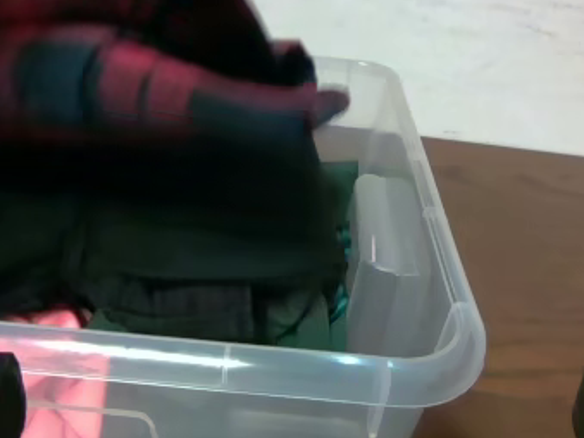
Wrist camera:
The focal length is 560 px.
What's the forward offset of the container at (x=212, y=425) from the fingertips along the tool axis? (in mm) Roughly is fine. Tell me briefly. About 56 mm.
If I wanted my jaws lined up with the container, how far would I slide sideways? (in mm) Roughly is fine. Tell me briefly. 27 mm to the left, more or less.
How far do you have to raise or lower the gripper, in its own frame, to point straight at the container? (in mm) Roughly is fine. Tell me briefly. 64 mm down.
